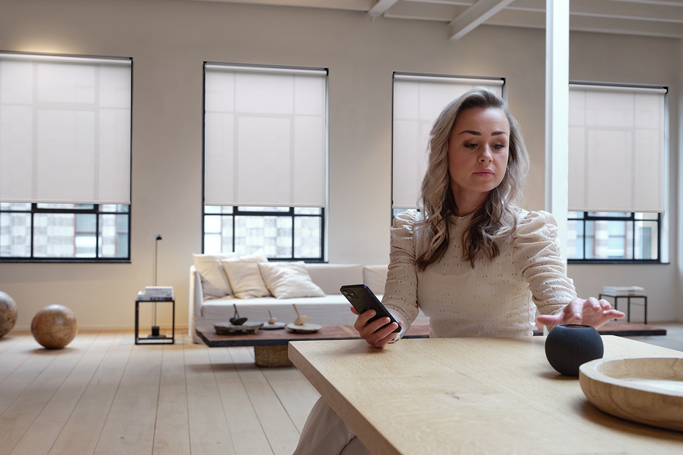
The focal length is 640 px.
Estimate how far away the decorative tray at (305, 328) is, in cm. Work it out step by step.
Endpoints: (285, 328), (321, 328)
Real size ≈ 27.6 cm
Size in the image = 321 − 285 = 36 px
Distance = focal length × real size / size in the image = 640 × 27.6 / 36 = 490.7 cm
